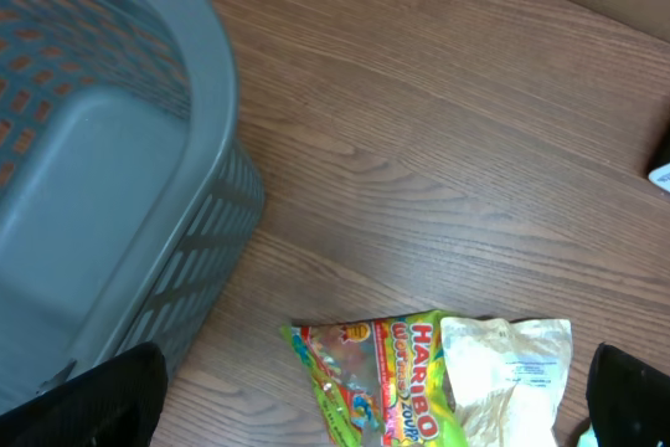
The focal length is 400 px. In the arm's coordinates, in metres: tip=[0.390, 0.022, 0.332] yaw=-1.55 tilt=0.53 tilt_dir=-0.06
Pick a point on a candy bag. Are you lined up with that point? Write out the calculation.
Candy bag: at (375, 364)
Where the gripper would land: (356, 281)
Gap right in the image: about 0.019 m
Gap up in the image: about -0.077 m
Image right, in the arm's axes = (cos(yaw), sin(yaw)) = (cos(-1.55), sin(-1.55)) = (0.021, -1.000)
Image up, in the arm's axes = (-sin(yaw), cos(yaw)) = (1.000, 0.021)
Move = gap right * image right + gap up * image up = 0.019 * (0.021, -1.000) + (-0.077) * (1.000, 0.021) = (-0.077, -0.021) m
Target = tip + move = (0.390, 0.022) + (-0.077, -0.021) = (0.313, 0.001) m
Length of the move = sqrt((-0.077)^2 + (-0.021)^2) = 0.080 m
Lined up (within 0.02 m)? 0.080 >= 0.02, so no
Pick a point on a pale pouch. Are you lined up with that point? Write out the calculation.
Pale pouch: at (508, 359)
Where the gripper would land: (356, 281)
Gap right in the image: about 0.145 m
Gap up in the image: about -0.070 m
Image right, in the arm's axes = (cos(yaw), sin(yaw)) = (cos(-1.55), sin(-1.55)) = (0.021, -1.000)
Image up, in the arm's axes = (-sin(yaw), cos(yaw)) = (1.000, 0.021)
Move = gap right * image right + gap up * image up = 0.145 * (0.021, -1.000) + (-0.070) * (1.000, 0.021) = (-0.067, -0.146) m
Target = tip + move = (0.390, 0.022) + (-0.067, -0.146) = (0.323, -0.124) m
Length of the move = sqrt((-0.067)^2 + (-0.146)^2) = 0.161 m
Lined up (within 0.02 m)? 0.161 >= 0.02, so no
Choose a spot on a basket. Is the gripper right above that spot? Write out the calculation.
Basket: at (118, 190)
Where the gripper would land: (356, 281)
Gap right in the image: about -0.253 m
Gap up in the image: about 0.094 m
Image right, in the arm's axes = (cos(yaw), sin(yaw)) = (cos(-1.55), sin(-1.55)) = (0.021, -1.000)
Image up, in the arm's axes = (-sin(yaw), cos(yaw)) = (1.000, 0.021)
Move = gap right * image right + gap up * image up = -0.253 * (0.021, -1.000) + 0.094 * (1.000, 0.021) = (0.089, 0.255) m
Target = tip + move = (0.390, 0.022) + (0.089, 0.255) = (0.479, 0.277) m
Length of the move = sqrt(0.089^2 + 0.255^2) = 0.270 m
Lined up (within 0.02 m)? 0.270 >= 0.02, so no
